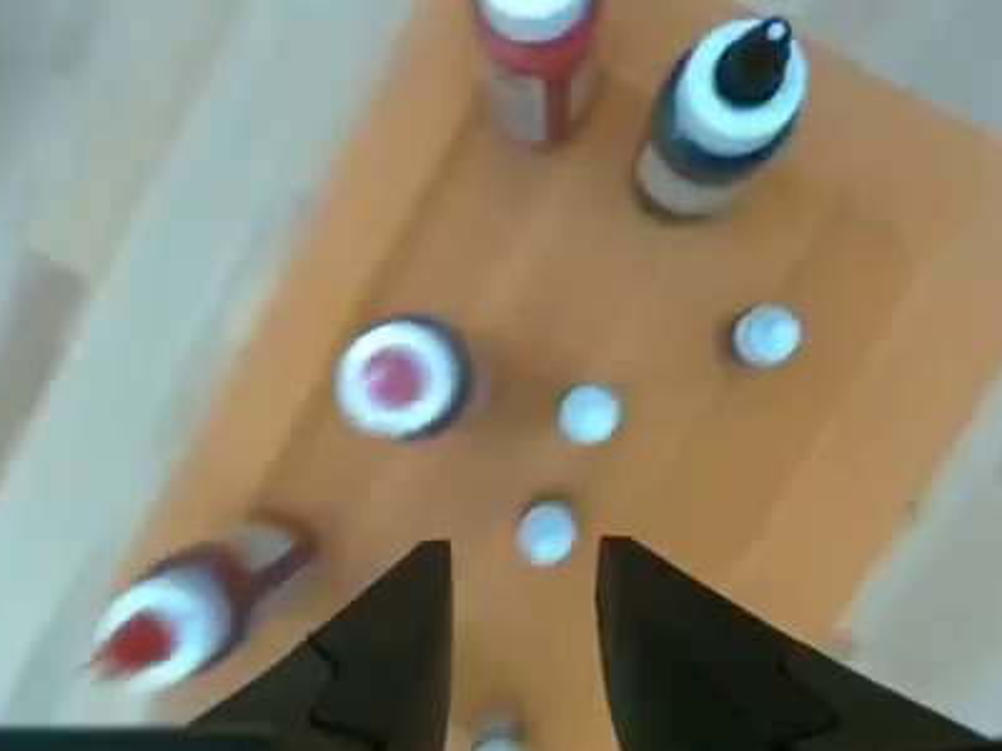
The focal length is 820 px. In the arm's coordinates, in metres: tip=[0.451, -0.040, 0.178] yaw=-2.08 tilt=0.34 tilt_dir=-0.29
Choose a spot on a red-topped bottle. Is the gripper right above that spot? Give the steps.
Red-topped bottle: pixel (532, 38)
Spot straight below the gripper: (526, 486)
Offset right in the picture ≈ 0.001 m
Offset up in the picture ≈ 0.115 m
Picture right, in the arm's axes = (cos(yaw), sin(yaw)) = (cos(-2.08), sin(-2.08)) = (-0.487, -0.873)
Picture up, in the arm's axes = (-sin(yaw), cos(yaw)) = (0.873, -0.487)
Move = offset right * picture right + offset up * picture up = 0.001 * (-0.487, -0.873) + 0.115 * (0.873, -0.487) = (0.100, -0.057) m
Target = tip + move = (0.451, -0.040) + (0.100, -0.057) = (0.551, -0.097) m
Length of the move = sqrt(0.100^2 + (-0.057)^2) = 0.115 m
Lined up (within 0.02 m)? 0.115 >= 0.02, so no
